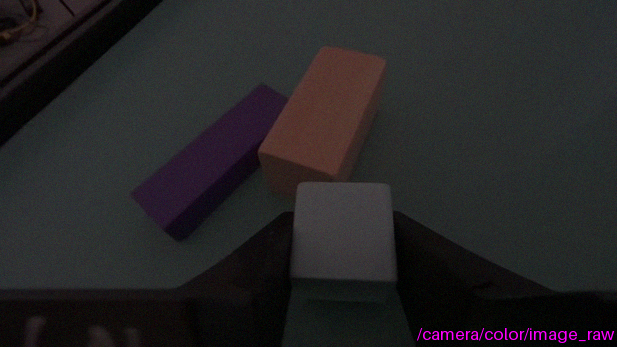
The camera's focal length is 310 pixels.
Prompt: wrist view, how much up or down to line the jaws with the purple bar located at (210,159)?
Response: up by 1.9 centimeters

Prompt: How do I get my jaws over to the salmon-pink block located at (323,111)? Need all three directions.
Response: left by 0.6 centimeters / up by 3.8 centimeters / forward by 2.3 centimeters

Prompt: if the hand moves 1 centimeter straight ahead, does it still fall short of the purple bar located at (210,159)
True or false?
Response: true

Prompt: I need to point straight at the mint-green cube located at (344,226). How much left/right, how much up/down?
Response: right by 0.0 centimeters / up by 0.9 centimeters

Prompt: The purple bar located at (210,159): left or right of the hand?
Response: left

